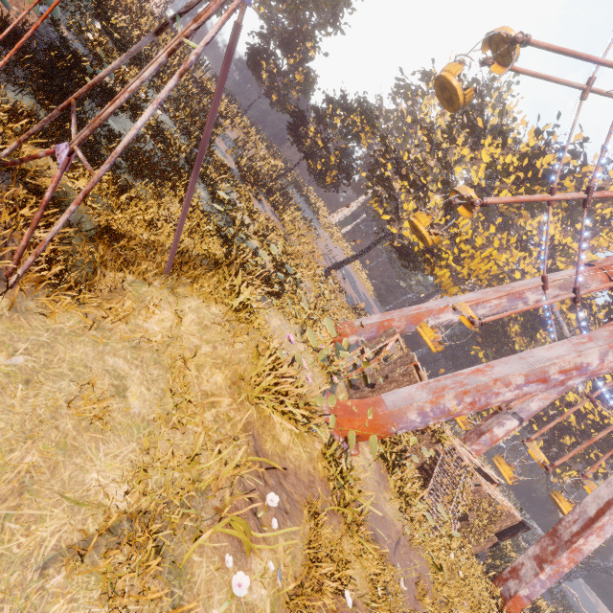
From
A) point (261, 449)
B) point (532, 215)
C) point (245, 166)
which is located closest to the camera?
point (261, 449)

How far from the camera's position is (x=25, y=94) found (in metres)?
8.38

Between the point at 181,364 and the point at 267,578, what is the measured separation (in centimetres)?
415

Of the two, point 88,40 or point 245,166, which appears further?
point 245,166

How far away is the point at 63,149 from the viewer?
15.4ft

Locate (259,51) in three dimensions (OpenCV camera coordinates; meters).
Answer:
(-4.91, -26.43, 31.73)

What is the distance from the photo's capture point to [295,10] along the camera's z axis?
33.0 m

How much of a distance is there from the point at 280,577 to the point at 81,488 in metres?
3.02

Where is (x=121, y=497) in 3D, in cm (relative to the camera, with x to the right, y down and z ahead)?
(-241, 248, 398)

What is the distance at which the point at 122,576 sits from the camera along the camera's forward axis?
3.38 meters

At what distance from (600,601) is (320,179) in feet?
374

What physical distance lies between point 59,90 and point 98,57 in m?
5.03

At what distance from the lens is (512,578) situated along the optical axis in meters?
16.5

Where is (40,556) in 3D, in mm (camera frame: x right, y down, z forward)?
(-2781, 2621, 3207)

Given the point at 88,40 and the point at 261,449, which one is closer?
the point at 261,449

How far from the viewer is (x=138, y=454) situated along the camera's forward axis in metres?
4.15

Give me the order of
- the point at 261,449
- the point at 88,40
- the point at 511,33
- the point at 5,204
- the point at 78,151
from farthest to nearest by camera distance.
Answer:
the point at 88,40, the point at 511,33, the point at 261,449, the point at 5,204, the point at 78,151

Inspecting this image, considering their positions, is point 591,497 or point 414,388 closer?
point 414,388

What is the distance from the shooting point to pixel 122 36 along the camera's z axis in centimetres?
1527

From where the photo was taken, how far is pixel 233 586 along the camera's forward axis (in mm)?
3883

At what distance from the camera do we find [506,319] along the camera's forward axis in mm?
47375

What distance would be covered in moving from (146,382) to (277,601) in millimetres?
4116

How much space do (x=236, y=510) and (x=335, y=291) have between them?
26925mm
